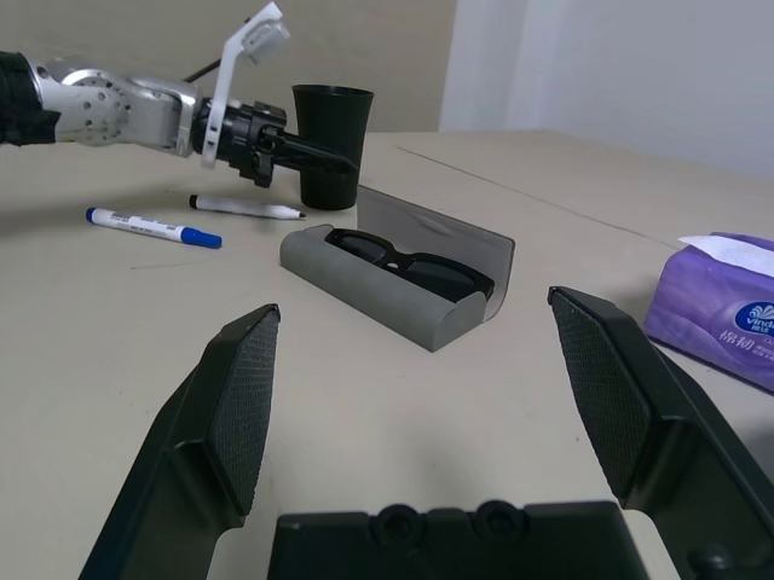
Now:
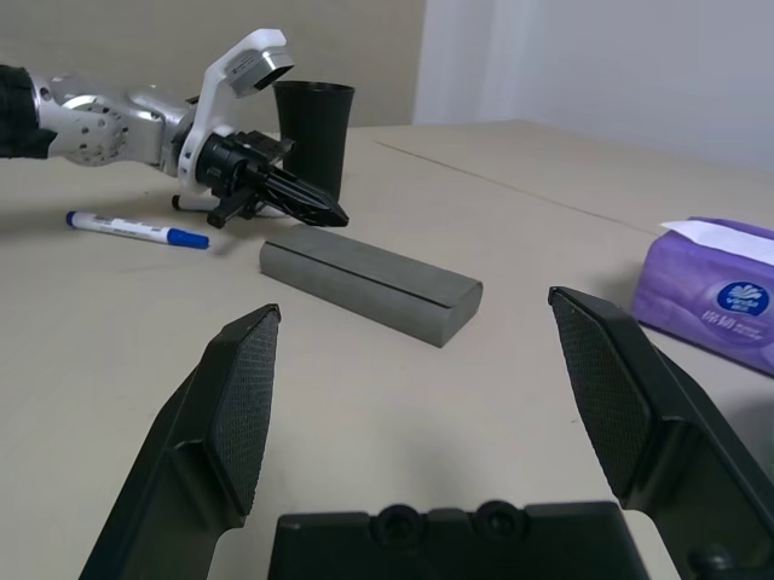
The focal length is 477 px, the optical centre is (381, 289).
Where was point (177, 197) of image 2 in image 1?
[194, 197]
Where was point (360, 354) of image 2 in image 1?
[361, 359]
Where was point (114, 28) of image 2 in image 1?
[148, 31]
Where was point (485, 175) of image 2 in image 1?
[506, 184]
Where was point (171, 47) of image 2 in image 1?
[202, 51]
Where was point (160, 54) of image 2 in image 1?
[191, 58]
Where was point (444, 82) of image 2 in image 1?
[471, 90]
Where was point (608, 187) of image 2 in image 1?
[634, 200]
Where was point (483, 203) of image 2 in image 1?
[501, 212]
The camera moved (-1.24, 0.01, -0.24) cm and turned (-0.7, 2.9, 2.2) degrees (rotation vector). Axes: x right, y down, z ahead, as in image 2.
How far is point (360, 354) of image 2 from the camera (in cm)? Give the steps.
Match in image 1: (361, 359)
Lens distortion: small
Corrected for the turn = (361, 359) rotated by (0.7, -2.9, -2.2) degrees = (339, 354)
Shift in x = 339 - 360 = -21 px
Pixels from centre = 339 - 381 = -42 px
Depth = (focal length * move right - pixels from centre * move ahead) / shift = (477 * (-1.24) - (-42) * (-0.24)) / (-21) = (-591.48 - 10.08) / (-21) = -601.56 / (-21) = 28.6 cm
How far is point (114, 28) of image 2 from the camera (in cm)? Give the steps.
Match in image 1: (148, 31)
Lens distortion: small
Corrected for the turn = (148, 31) rotated by (0.7, -2.9, -2.2) degrees = (105, 26)
Shift in x = 105 - 114 = -9 px, too small to triangulate
Depth by eye ~ 83.4 cm
